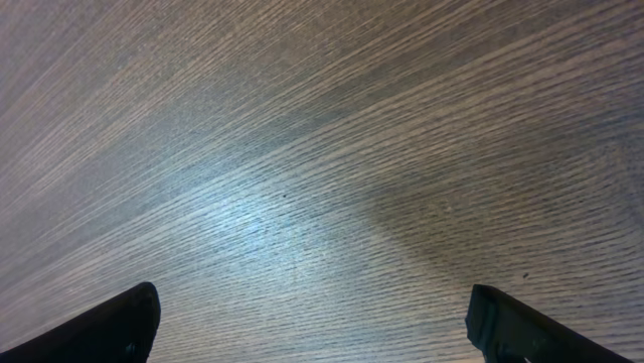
For pixel (533, 305) versus pixel (108, 47), closer to the camera is pixel (533, 305).
Pixel (518, 156) lies at roughly 12.1 centimetres from the camera.
From where the picture was taken, pixel (524, 264) is about 12.2 centimetres away.
